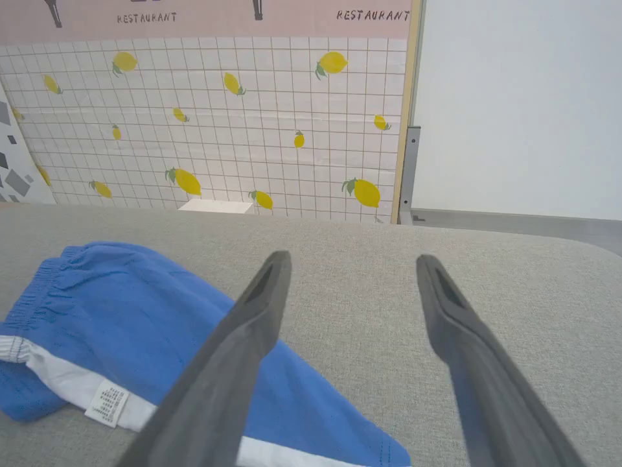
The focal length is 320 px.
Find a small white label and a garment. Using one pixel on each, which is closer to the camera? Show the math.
Small white label: at (109, 399), depth ≈ 22.7 cm
Garment: at (115, 315), depth ≈ 25.3 cm
Depths: 22.7 < 25.3
Closer: small white label
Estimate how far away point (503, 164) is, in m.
1.062
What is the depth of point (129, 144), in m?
1.001
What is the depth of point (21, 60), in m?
0.907
